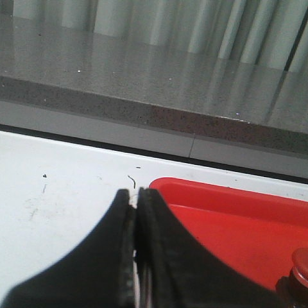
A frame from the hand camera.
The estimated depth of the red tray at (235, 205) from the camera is 45 centimetres.
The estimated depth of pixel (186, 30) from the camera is 111 centimetres.
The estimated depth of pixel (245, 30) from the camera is 112 centimetres.
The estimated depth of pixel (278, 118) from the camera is 59 centimetres.
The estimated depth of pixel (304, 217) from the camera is 45 centimetres.
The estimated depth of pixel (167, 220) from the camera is 10 centimetres.
